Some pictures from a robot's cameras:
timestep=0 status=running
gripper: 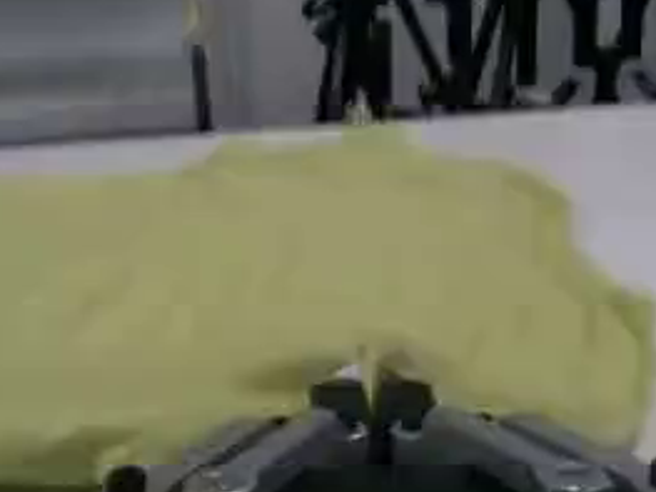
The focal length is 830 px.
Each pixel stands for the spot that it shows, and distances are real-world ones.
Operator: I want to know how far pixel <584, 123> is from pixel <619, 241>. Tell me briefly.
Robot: Straight line: 0.31 m.
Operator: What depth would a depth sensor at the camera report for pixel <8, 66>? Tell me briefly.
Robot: About 1.49 m.
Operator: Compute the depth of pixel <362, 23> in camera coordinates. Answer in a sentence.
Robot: I'd estimate 1.19 m.
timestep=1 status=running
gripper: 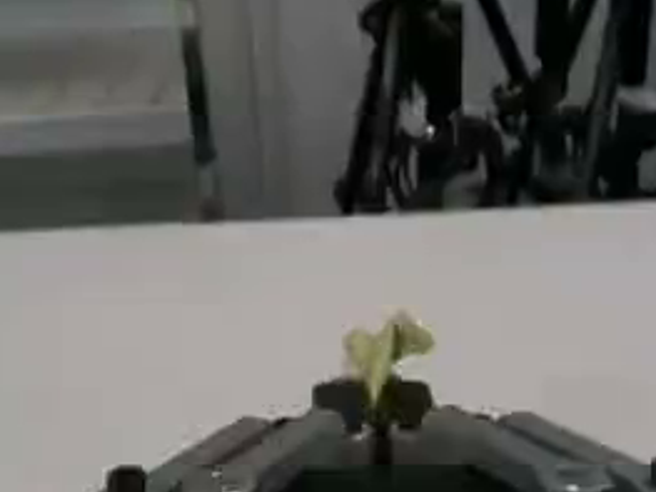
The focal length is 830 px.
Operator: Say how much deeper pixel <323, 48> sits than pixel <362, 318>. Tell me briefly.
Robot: Just about 1.03 m.
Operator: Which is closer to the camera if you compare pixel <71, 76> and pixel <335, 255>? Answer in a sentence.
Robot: Pixel <335, 255> is closer.
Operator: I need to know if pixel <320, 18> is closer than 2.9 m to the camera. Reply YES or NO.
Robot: YES
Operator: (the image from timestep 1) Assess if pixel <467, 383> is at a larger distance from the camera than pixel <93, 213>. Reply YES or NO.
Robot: NO
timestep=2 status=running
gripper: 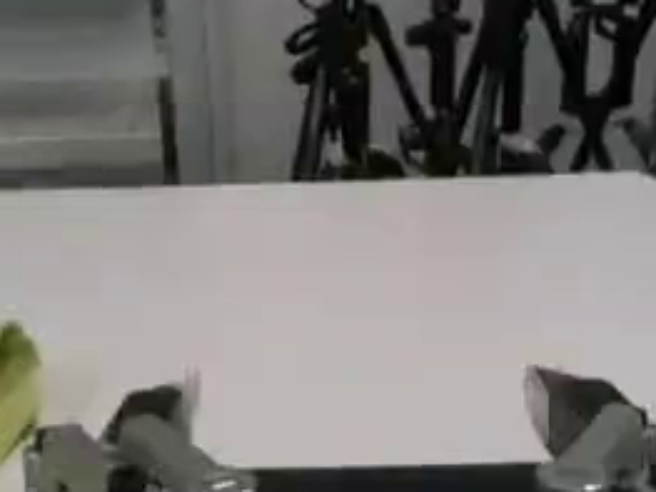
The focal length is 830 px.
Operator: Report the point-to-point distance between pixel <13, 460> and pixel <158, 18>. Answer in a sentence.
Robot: I'd say 0.72 m.
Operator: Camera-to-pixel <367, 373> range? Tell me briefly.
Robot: 0.43 m, roughly.
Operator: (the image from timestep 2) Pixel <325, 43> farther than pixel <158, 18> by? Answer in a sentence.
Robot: I'd say 0.23 m.
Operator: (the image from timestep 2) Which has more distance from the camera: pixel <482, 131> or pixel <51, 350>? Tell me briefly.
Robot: Farther: pixel <482, 131>
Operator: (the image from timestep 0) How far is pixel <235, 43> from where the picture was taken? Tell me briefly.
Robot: Estimated at 1.69 m.
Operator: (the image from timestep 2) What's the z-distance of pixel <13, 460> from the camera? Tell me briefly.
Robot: About 0.37 m from the camera.
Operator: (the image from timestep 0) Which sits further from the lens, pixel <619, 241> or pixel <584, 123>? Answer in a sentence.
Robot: Pixel <584, 123> is the more distant one.
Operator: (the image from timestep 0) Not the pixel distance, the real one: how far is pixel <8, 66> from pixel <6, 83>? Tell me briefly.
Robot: About 0.03 m.
